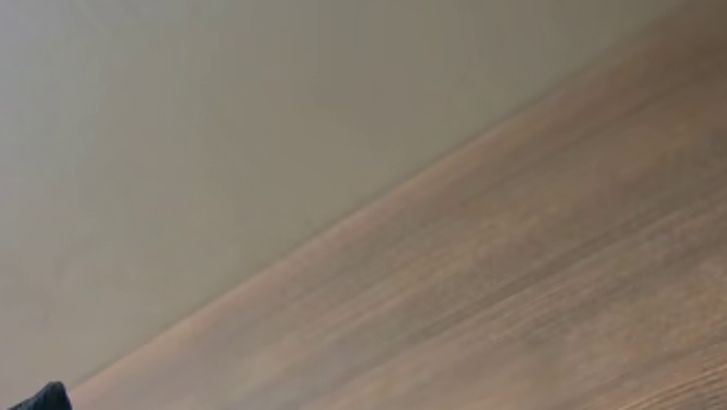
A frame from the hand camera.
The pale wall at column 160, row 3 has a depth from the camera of 585 mm.
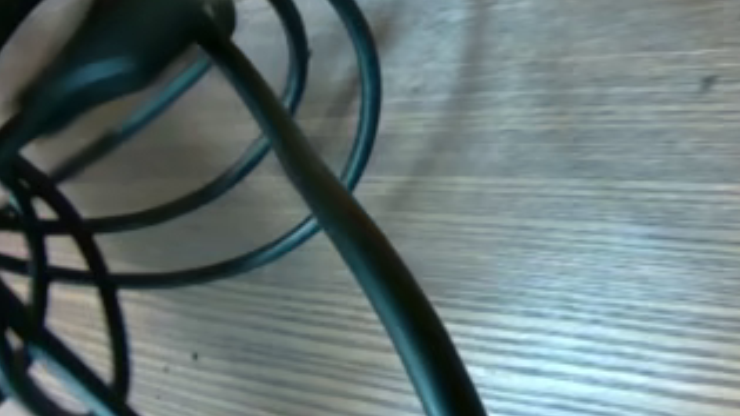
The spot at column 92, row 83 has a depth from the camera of 150 mm.
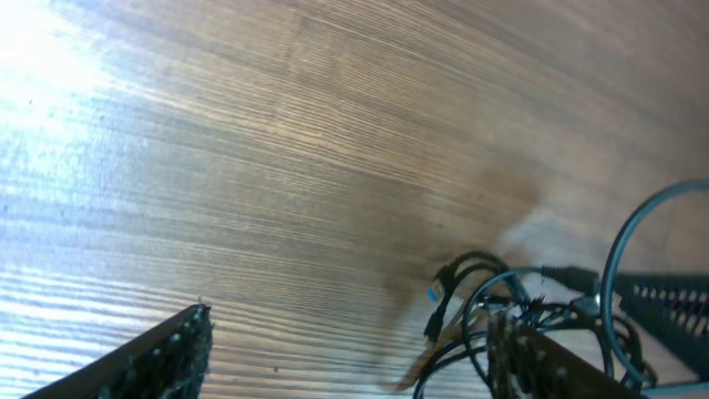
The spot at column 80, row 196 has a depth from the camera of 231 mm.
